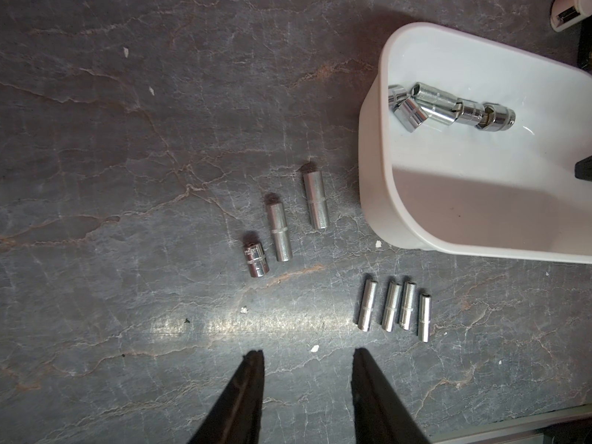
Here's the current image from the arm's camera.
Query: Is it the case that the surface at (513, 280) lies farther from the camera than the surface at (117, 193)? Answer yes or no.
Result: yes
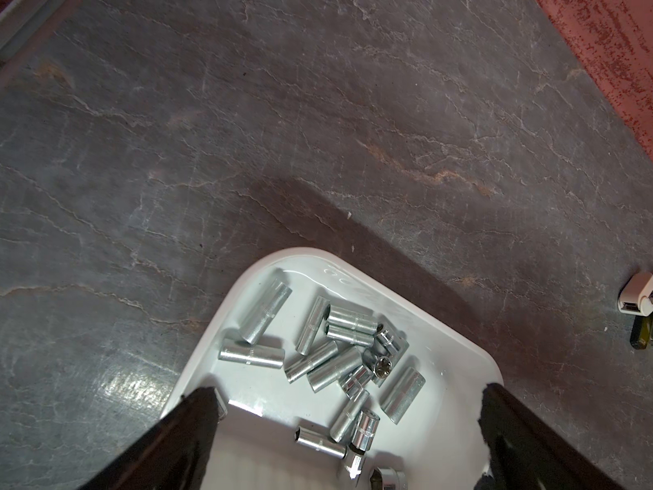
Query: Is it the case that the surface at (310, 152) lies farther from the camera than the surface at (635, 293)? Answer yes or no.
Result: no
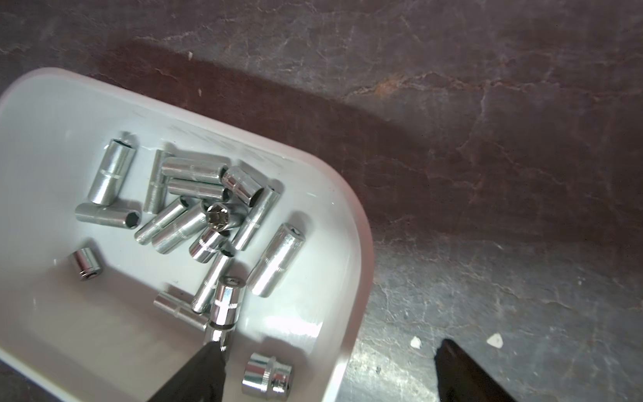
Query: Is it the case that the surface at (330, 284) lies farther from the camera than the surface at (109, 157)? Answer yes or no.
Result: no
